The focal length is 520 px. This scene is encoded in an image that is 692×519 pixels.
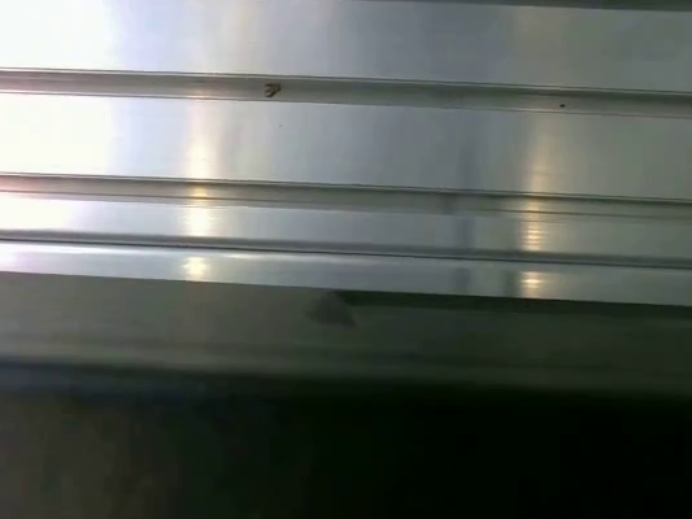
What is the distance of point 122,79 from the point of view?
198mm

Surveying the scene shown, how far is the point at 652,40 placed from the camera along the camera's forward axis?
19.8cm

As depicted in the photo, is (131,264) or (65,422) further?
(131,264)

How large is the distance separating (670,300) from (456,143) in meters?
0.106

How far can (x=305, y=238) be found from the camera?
0.678 ft

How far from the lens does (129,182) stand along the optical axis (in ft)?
0.665

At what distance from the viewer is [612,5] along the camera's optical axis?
0.198m

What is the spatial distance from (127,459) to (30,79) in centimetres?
17.9

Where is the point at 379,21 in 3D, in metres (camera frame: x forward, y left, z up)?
(0.199, -0.013, 0.091)

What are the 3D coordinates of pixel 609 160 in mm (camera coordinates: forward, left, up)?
(200, -101, 38)

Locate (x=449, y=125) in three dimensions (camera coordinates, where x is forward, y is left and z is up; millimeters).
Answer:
(200, -40, 51)

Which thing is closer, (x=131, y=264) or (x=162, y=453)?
(x=162, y=453)

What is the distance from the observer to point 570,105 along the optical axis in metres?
0.200

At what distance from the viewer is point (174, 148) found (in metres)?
0.199

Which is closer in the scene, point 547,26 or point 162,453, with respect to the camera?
point 162,453

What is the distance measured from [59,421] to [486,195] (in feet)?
0.551

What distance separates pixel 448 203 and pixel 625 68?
0.082 m

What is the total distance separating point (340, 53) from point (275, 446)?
0.161m

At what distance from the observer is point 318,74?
199mm

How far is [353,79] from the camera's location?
7.85 inches

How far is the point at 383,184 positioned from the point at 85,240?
0.401ft
